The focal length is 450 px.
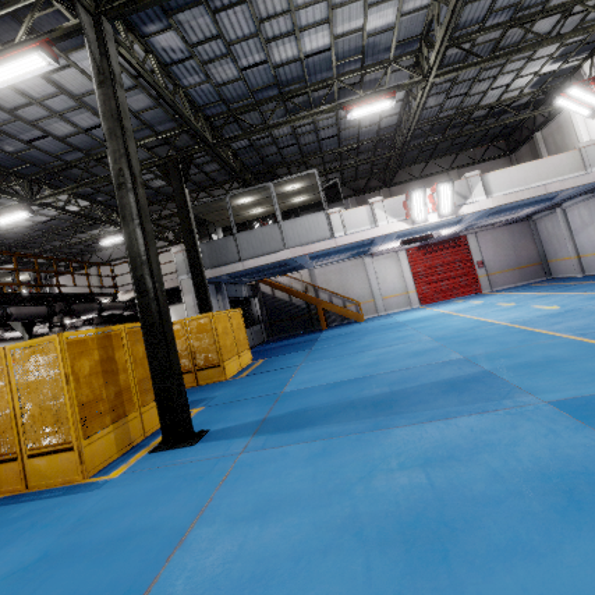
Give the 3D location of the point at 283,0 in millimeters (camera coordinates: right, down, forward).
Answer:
(-363, -7324, 10422)

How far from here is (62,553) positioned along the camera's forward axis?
14.4 ft

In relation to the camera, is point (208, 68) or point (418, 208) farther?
point (418, 208)

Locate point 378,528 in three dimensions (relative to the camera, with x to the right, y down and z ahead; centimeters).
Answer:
(61, 181, 378)

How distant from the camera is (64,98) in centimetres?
1191

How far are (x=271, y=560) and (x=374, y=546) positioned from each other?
0.79m

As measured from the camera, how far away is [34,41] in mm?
8020

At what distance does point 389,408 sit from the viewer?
718 cm

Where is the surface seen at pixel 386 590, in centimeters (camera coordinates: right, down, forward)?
(54, 182, 303)

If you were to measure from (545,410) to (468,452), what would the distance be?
1431mm

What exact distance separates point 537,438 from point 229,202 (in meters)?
16.0

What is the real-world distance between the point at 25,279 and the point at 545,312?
27.0m

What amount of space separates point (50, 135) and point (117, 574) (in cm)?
1416

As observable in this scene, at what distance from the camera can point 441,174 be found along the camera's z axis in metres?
29.4

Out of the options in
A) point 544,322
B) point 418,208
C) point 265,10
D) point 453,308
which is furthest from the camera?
point 453,308

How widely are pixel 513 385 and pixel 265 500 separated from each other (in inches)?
169

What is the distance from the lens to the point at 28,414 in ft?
22.4

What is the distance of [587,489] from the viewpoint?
12.4 feet

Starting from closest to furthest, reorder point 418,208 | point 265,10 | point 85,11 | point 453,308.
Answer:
1. point 85,11
2. point 265,10
3. point 418,208
4. point 453,308

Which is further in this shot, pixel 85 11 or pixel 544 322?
pixel 544 322

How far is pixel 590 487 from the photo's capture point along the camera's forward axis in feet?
12.5

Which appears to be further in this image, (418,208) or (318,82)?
(418,208)

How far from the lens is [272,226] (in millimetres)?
18713
